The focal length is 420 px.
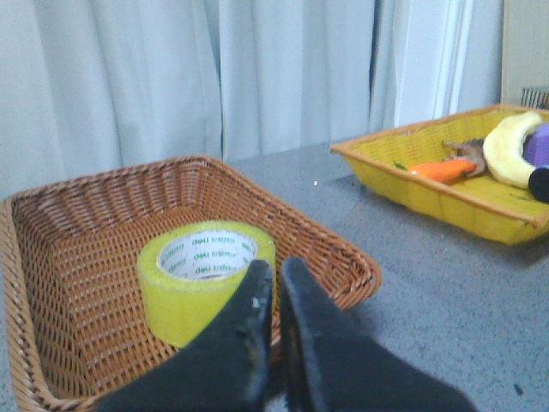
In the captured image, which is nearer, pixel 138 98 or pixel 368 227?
pixel 368 227

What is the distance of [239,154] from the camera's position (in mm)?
745

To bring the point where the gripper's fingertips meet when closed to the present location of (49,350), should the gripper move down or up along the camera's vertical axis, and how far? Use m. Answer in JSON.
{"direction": "down", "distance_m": 0.070}

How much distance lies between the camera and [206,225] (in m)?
0.39

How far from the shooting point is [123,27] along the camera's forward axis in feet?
1.95

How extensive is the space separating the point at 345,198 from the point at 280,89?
0.903 ft

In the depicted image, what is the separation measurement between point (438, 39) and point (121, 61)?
24.23 inches

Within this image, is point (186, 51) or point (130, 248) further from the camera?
point (186, 51)

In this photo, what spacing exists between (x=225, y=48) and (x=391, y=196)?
0.34 meters

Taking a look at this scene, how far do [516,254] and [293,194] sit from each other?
11.16 inches

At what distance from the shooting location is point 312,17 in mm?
735

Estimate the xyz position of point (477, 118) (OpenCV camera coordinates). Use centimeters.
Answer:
(34.5, -12.0, 72.6)

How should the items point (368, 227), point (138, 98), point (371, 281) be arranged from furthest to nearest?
point (138, 98), point (368, 227), point (371, 281)

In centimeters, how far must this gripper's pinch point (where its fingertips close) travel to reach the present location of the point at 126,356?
24.0

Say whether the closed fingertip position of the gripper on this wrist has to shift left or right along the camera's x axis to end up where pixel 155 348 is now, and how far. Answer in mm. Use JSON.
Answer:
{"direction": "left", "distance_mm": 89}

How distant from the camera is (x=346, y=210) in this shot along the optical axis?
55.3 cm

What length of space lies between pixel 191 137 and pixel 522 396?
0.54 meters

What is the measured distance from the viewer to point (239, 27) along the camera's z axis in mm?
659

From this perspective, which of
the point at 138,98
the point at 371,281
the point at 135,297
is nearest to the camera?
the point at 371,281

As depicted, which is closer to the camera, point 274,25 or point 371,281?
point 371,281

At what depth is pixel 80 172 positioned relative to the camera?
2.042 feet

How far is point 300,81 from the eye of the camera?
761 millimetres

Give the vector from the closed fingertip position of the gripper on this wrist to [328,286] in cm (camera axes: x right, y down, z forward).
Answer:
(4.4, 4.7, 23.4)

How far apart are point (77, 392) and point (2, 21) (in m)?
0.46

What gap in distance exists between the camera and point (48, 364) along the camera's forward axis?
0.832ft

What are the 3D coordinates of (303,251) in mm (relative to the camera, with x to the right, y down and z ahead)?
(26, 56, 383)

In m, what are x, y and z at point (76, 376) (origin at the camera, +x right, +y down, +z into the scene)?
(-0.131, 0.124, 0.282)
